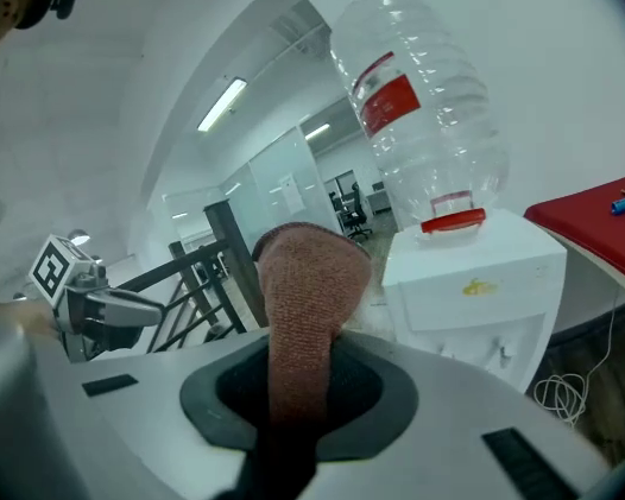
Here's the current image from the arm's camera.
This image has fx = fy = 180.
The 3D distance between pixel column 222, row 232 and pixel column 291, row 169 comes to 83.6 in.
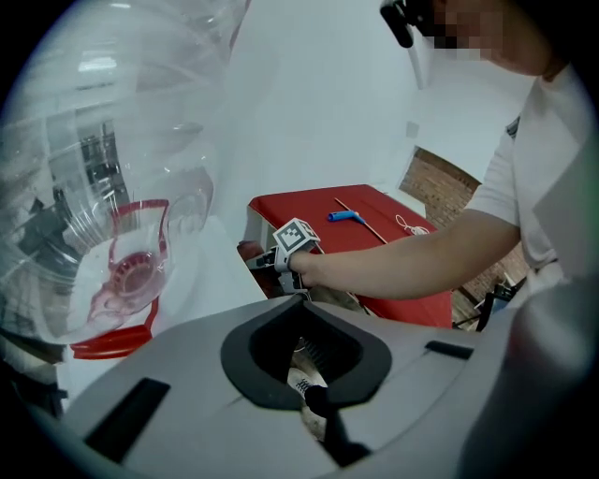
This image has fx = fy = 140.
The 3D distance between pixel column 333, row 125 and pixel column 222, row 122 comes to 21.0 in.
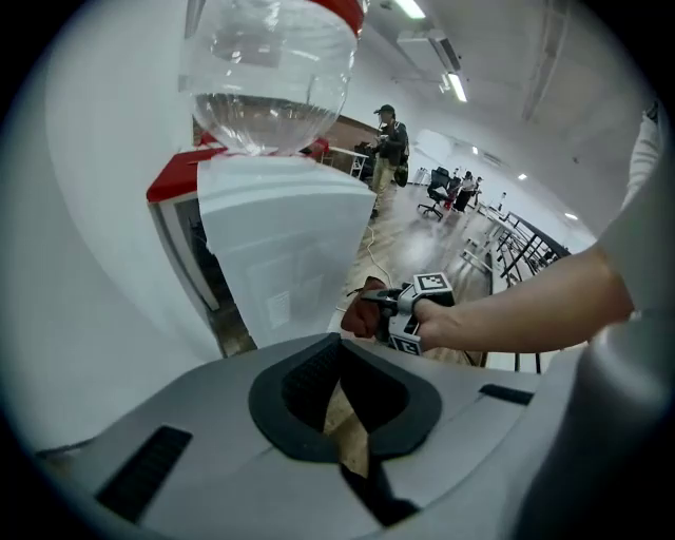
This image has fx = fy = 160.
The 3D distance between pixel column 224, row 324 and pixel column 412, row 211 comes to 140.7 in.
